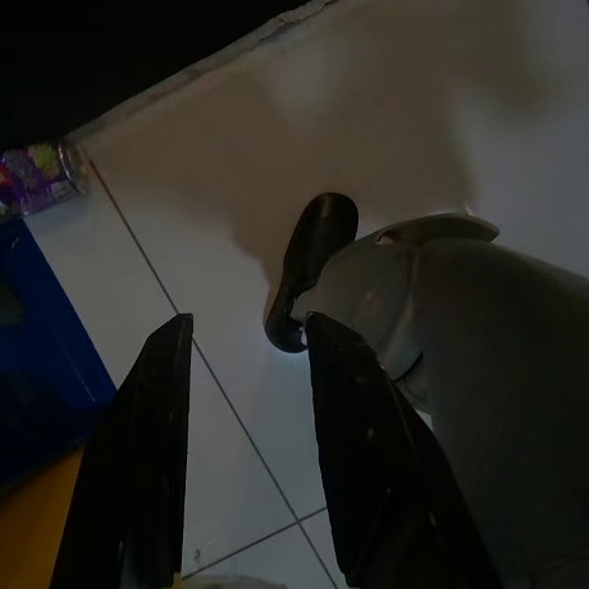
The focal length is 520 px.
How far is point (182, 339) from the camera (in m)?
0.10
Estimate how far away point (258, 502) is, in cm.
69.4
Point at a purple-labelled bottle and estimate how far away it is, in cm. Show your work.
Location: (27, 181)
Edge pixels: (24, 148), (39, 212)
Span in pixels = √((39 − 24)² + (212 − 148)²) = 66 px
Physical span ≈ 6.5 cm
Distance = focal length × physical span / span in pixels = 520 × 6.5 / 66 = 51.2 cm
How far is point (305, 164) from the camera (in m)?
0.60
